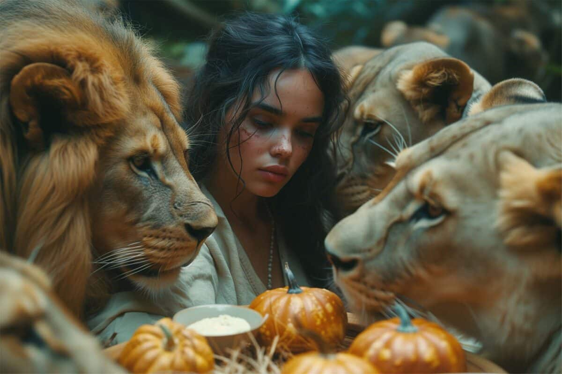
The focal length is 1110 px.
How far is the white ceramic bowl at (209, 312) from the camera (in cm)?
114.5
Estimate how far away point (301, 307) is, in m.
1.166
